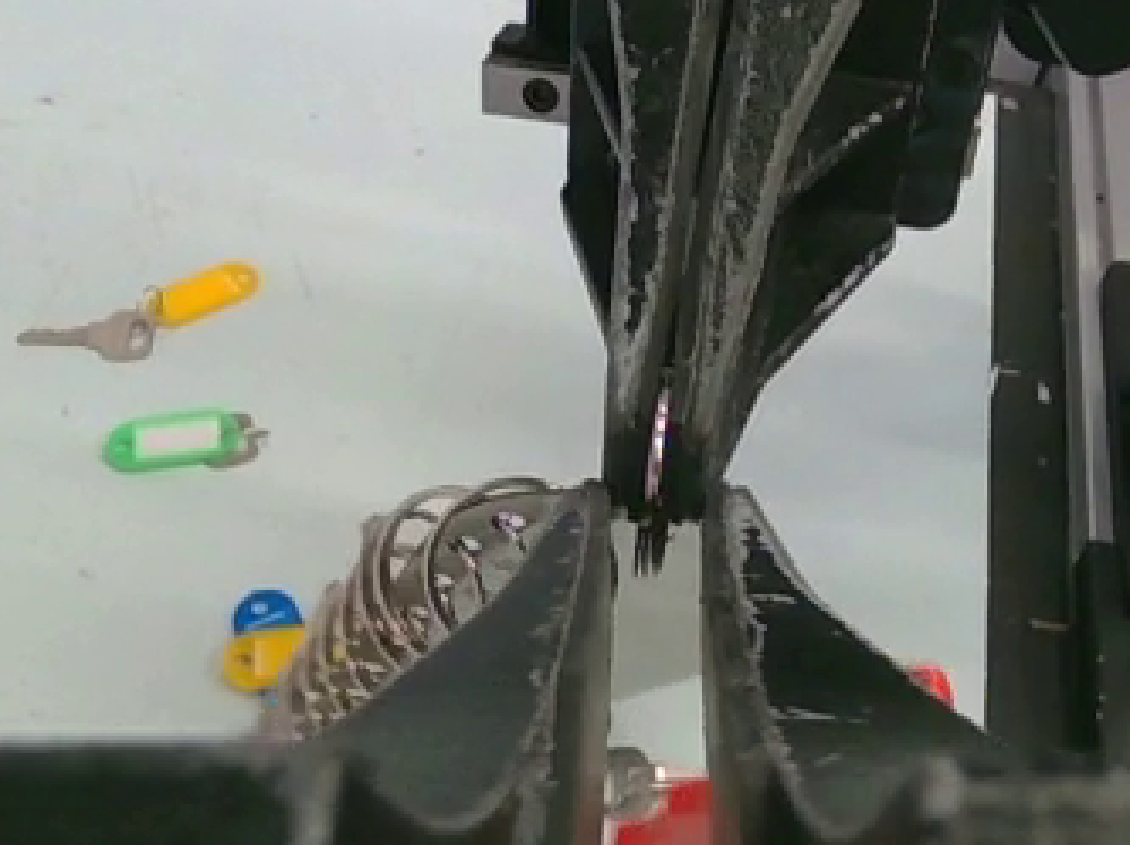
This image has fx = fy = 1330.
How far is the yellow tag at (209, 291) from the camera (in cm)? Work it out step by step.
Real size ≈ 4.4 cm
Endpoints: (154, 314), (254, 273)
Size in the image = sqrt((254 - 154)^2 + (314 - 273)^2) = 108 px
Distance = focal length * real size / size in the image = 1330 * 4.4 / 108 = 54.2 cm
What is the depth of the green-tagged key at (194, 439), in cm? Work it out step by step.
Real size ≈ 5.7 cm
Endpoints: (106, 446), (261, 434)
Size in the image = sqrt((261 - 106)^2 + (446 - 434)^2) = 155 px
Distance = focal length * real size / size in the image = 1330 * 5.7 / 155 = 48.9 cm
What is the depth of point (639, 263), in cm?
15.0
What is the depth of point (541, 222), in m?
0.619
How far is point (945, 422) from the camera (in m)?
0.575
